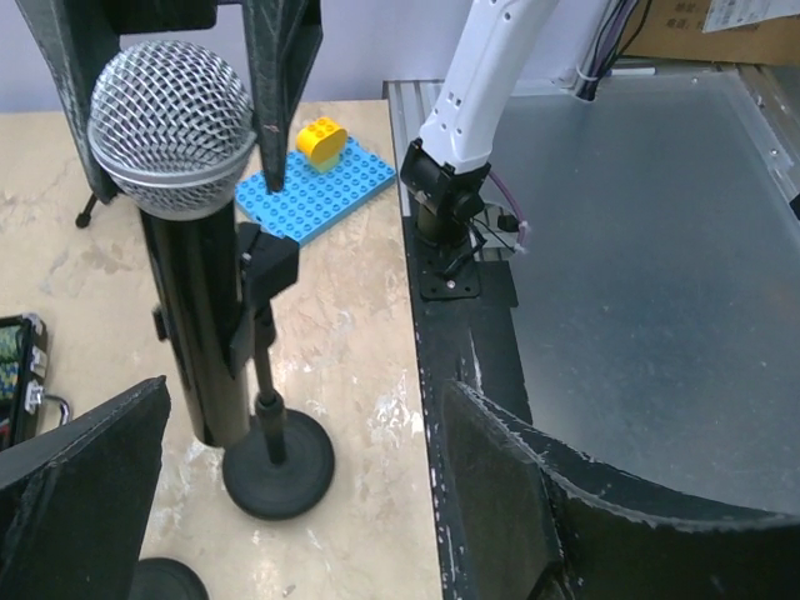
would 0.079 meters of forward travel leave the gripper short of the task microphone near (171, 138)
no
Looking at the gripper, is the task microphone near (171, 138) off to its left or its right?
Easy: left.
